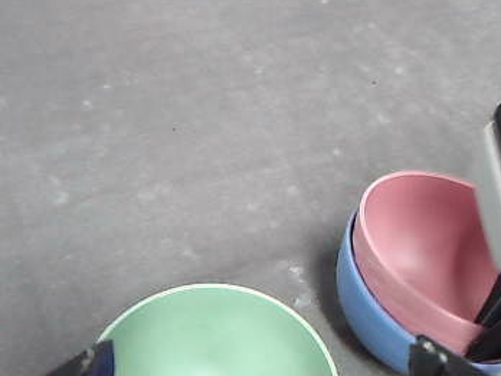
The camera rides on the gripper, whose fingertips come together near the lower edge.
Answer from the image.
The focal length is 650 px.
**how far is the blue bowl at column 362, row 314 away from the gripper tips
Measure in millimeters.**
297 mm

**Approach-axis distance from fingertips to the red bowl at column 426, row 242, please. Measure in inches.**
13.4 in

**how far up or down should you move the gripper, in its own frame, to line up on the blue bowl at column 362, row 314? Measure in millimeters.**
129 mm down

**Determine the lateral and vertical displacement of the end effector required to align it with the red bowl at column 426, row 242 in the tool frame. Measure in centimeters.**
12.2 cm right, 11.1 cm down

